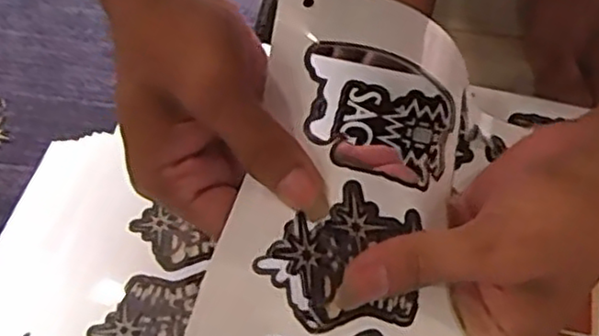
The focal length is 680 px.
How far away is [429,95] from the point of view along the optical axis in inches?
15.31

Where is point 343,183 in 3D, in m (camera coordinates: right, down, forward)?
(0.017, 0.006, 0.269)

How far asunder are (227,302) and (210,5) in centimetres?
11.4

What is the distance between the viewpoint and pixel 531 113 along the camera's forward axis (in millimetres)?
385

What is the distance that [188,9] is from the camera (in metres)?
0.264

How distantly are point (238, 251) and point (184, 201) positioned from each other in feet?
0.097

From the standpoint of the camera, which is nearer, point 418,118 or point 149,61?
point 149,61

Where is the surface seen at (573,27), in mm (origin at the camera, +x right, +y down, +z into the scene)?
(159, -82, 400)

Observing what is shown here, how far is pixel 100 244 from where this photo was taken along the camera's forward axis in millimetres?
349

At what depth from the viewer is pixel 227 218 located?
0.897 feet

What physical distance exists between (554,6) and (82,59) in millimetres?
292

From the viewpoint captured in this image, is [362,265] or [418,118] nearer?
[362,265]

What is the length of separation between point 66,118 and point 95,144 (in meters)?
0.044

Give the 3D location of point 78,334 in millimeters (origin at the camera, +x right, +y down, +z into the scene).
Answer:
(-106, 80, 327)

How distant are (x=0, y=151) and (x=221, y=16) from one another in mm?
214

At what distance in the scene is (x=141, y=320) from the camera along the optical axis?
327mm

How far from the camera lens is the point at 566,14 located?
0.402m

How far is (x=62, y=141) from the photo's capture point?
396 millimetres

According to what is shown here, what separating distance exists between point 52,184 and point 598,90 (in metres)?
0.313

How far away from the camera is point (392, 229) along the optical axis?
267mm
